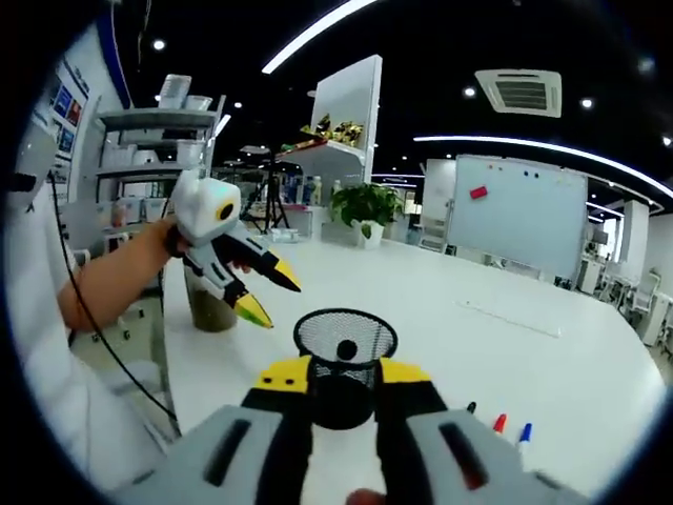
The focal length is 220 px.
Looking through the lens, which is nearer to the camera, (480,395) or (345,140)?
(480,395)

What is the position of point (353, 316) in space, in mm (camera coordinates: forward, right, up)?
(220, 7, -65)

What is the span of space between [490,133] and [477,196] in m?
3.095

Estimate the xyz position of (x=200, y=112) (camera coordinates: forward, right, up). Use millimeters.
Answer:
(1438, -1400, 1339)

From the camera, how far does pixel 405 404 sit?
62 mm

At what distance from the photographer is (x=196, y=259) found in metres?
0.217

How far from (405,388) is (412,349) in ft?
0.885

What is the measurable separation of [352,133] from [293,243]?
77.5cm

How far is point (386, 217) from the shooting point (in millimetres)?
1007

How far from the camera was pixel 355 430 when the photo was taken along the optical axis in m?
0.165

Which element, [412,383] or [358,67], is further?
[358,67]

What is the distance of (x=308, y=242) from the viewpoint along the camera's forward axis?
3.436 feet

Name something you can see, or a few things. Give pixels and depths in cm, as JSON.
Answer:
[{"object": "pen holder", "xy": [344, 362], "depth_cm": 14.1}]

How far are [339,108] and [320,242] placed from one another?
1.057 m

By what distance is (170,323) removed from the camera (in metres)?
0.272

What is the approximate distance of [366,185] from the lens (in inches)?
40.22

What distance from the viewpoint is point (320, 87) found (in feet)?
4.964

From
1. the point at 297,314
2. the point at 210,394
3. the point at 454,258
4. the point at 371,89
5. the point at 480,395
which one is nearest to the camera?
the point at 210,394
